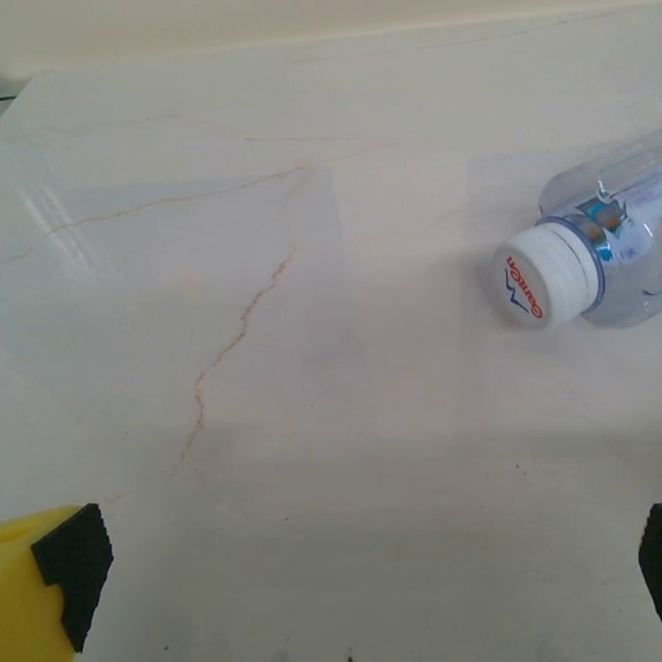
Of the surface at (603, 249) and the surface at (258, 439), the surface at (603, 249) is higher.
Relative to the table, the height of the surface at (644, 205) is 4.3 centimeters.
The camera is 15.6 centimeters above the table.
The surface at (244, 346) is 0.0 centimeters above the table.
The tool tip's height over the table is 6.2 centimeters.
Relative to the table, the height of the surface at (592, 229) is 4.4 centimeters.
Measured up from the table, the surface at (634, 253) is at 3.6 centimeters.
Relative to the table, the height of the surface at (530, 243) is 4.1 centimeters.
